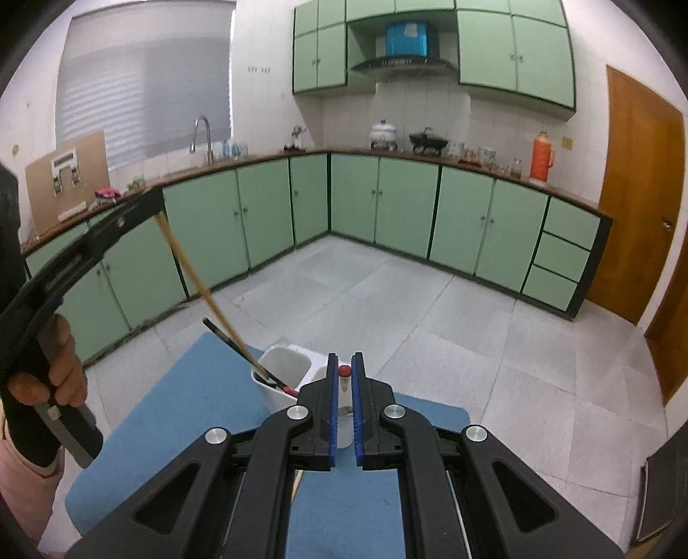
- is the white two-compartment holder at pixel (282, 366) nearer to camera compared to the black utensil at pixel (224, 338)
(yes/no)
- No
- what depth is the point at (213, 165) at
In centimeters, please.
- 131.7 cm
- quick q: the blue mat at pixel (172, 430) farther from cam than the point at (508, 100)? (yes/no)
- No
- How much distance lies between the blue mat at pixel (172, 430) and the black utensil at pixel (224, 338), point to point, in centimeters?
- 24.6 cm
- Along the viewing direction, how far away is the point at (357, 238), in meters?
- 2.207 m
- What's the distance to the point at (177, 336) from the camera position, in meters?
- 1.223 m
